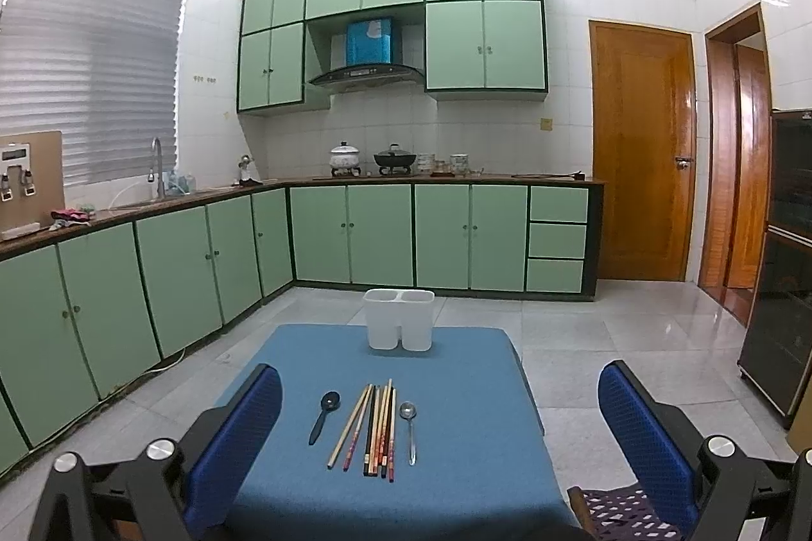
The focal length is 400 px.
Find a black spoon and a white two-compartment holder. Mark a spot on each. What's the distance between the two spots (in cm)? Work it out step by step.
Black spoon: pixel (323, 414), depth ≈ 62.6 cm
White two-compartment holder: pixel (400, 319), depth ≈ 84.8 cm
Offset in the image plane ≈ 18.0 cm
Depth offset = 84.8 - 62.6 = 22.2 cm
Straight-line distance = √(offset in the image plane² + depth offset²) = √(18.0² + 22.2²) = 28.6 cm
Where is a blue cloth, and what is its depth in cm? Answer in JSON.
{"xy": [440, 508], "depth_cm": 43.7}
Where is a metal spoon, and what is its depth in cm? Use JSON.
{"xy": [409, 427], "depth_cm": 60.5}
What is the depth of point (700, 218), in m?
2.641
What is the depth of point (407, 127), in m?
2.944
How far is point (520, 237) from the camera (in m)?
2.453
